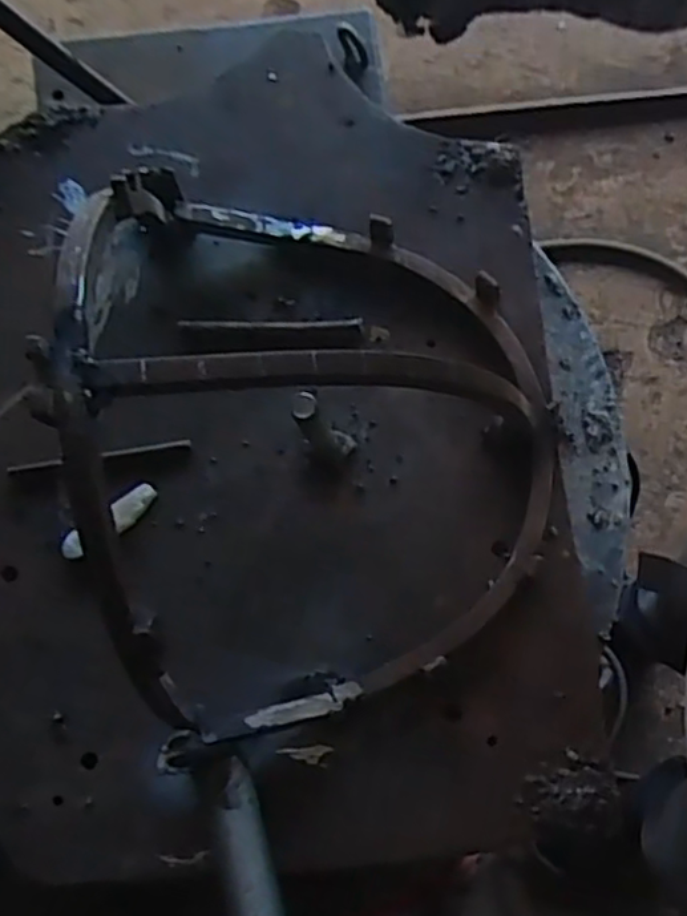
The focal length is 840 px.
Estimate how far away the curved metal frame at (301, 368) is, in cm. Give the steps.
Opposite edges: (173, 177), (173, 727)
Actual size ~ 22.5 cm
Size in pixels = 727 - 177 = 550 px
Distance from the camera = focal length * actual size / size in pixels = 840 * 22.5 / 550 = 34.4 cm
